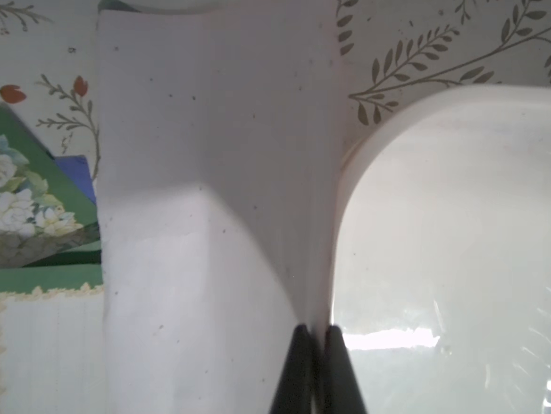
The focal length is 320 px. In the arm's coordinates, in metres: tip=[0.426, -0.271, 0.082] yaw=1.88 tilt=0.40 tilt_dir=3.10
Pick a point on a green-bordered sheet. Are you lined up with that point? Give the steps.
Green-bordered sheet: at (34, 397)
Spot straight below the gripper: (299, 266)
Offset right in the picture: about -0.115 m
Offset up in the picture: about -0.046 m
Picture right, in the arm's axes = (cos(yaw), sin(yaw)) = (cos(1.88), sin(1.88)) = (-0.304, 0.953)
Picture up, in the arm's axes = (-sin(yaw), cos(yaw)) = (-0.953, -0.304)
Move = offset right * picture right + offset up * picture up = -0.115 * (-0.304, 0.953) + (-0.046) * (-0.953, -0.304) = (0.079, -0.096) m
Target = tip + move = (0.426, -0.271) + (0.079, -0.096) = (0.505, -0.367) m
Distance to move = sqrt(0.079^2 + (-0.096)^2) = 0.124 m
Lined up (within 0.02 m)? 0.124 >= 0.02, so no
